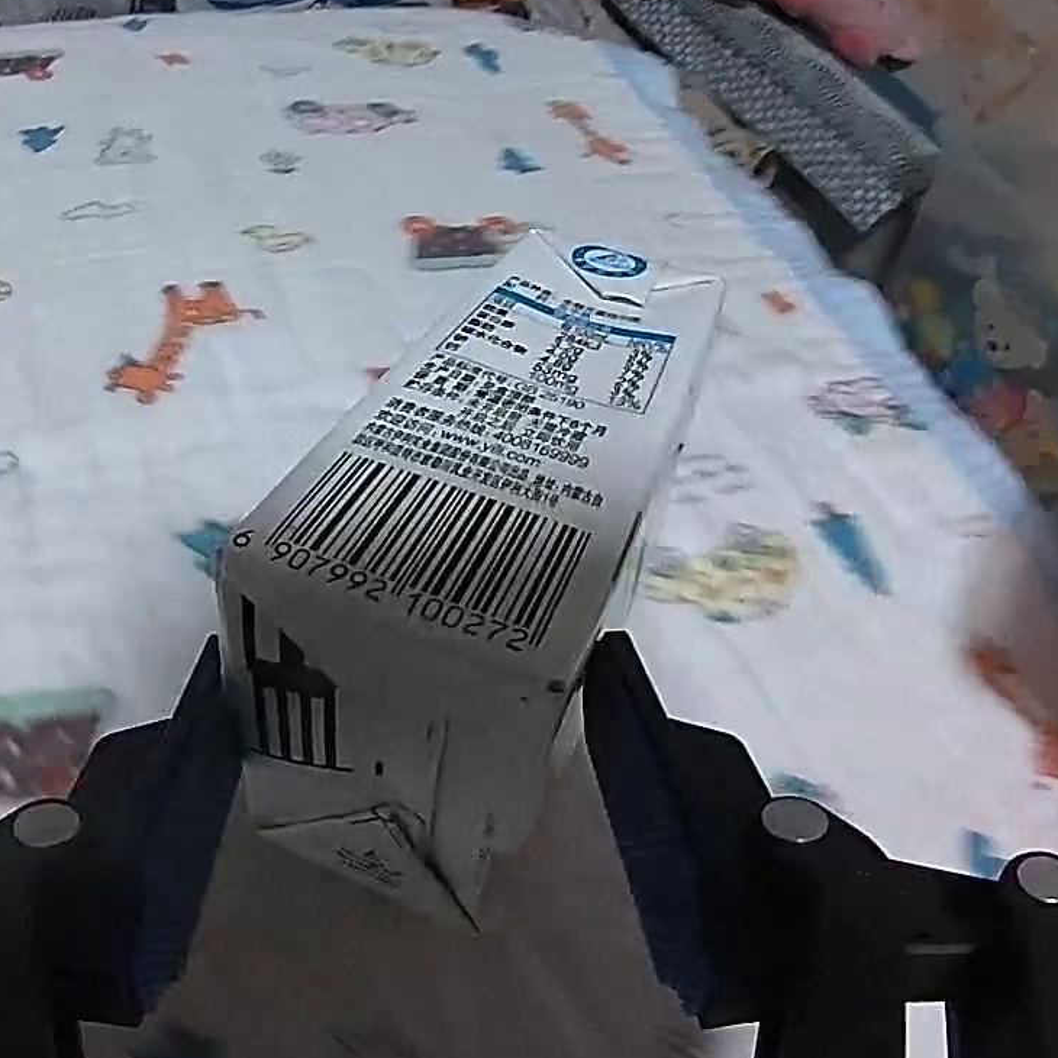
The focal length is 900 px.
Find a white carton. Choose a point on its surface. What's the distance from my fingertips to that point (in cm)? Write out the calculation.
Where the fingertips would meet: pixel (408, 664), depth ~ 13.1 cm
White carton: pixel (416, 599), depth ~ 10.0 cm
Forward = object depth - fingertip depth = 10.0 - 13.1 = -3.1 cm
Right of the fingertips ~ 0.1 cm
Down from the fingertips ~ -1.6 cm
Total distance = sqrt(forward**2 + right**2 + down**2) = sqrt((-3.1)**2 + 0.1**2 + (-1.6)**2) = 3.5 cm
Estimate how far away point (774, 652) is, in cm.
19.6
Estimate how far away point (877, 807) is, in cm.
17.1
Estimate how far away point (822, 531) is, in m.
0.23
